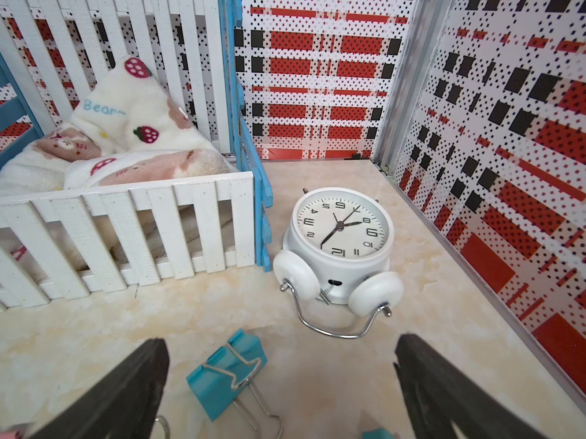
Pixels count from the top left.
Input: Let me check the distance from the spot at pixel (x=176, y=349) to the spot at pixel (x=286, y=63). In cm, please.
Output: 41.3
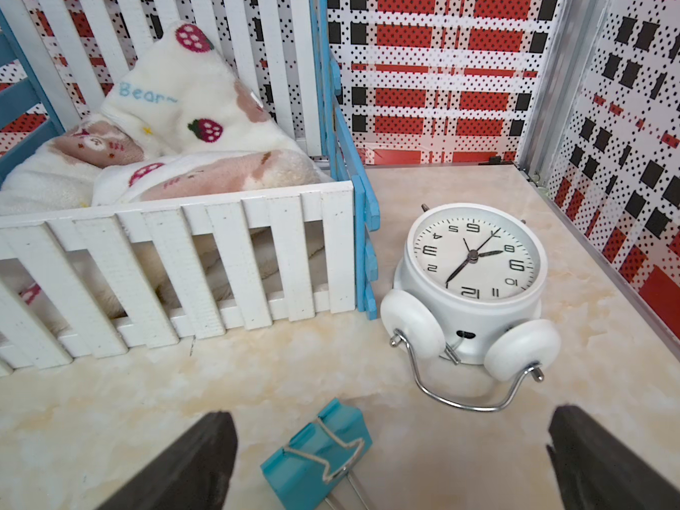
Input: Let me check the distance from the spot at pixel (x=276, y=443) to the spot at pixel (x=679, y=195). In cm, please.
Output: 39.2
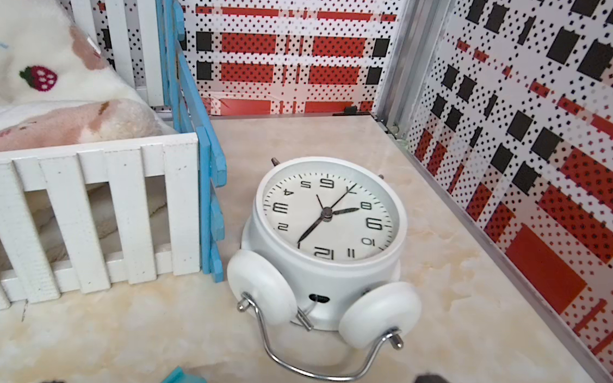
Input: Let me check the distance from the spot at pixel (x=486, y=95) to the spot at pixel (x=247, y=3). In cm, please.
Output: 27.8
